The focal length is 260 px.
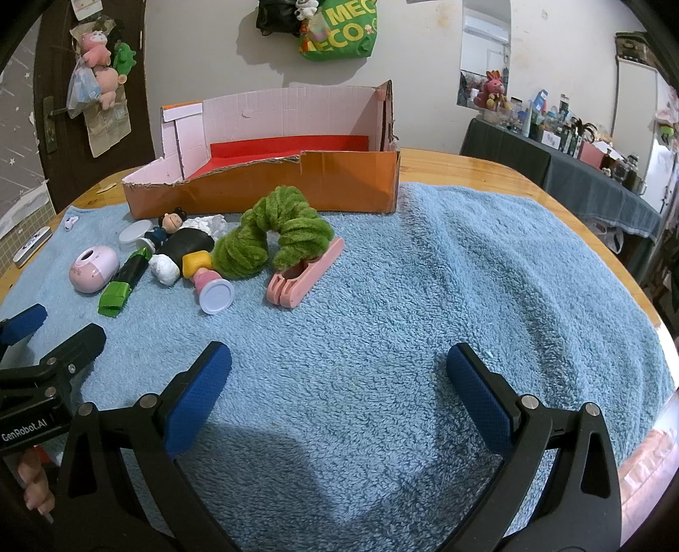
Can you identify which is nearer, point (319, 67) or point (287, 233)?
point (287, 233)

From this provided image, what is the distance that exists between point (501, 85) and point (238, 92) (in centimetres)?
134.9

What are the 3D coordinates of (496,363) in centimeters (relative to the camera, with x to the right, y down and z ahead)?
(7.6, 4.4, 10.3)

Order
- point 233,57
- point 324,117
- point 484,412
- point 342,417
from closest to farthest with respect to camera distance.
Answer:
point 484,412, point 342,417, point 324,117, point 233,57

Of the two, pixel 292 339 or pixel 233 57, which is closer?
pixel 292 339

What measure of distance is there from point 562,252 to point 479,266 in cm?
11.8

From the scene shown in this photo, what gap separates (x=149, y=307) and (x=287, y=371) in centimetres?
10.0

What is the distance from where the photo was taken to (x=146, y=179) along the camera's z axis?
23.2cm

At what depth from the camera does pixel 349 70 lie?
980 millimetres

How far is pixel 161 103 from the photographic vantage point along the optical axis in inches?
40.66

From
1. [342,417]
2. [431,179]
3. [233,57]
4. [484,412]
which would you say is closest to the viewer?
[484,412]

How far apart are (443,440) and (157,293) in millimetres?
175

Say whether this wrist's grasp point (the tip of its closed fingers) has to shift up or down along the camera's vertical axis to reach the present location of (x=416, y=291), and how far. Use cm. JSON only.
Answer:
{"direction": "up", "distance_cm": 2.5}

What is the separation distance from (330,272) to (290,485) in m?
0.12

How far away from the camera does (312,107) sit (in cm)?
32.9

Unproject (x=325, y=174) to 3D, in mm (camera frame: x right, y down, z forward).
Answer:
(-9, -71, 184)

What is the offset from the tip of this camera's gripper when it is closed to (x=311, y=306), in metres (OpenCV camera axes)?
(-0.014, -0.018, 0.006)

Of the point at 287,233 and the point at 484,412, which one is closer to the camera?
the point at 484,412

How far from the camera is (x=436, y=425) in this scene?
0.276 feet

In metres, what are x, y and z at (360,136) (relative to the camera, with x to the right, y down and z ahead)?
(0.034, -0.197, 0.348)

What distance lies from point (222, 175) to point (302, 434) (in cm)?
17.8

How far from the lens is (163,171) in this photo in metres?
0.26

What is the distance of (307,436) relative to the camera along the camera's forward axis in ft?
0.27

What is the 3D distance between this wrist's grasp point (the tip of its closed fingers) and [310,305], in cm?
2.5

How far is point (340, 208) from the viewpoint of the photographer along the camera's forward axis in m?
0.21

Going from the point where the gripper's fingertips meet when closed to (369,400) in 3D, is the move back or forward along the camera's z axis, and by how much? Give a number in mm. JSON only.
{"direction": "back", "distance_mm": 34}

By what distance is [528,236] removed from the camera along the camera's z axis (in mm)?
196
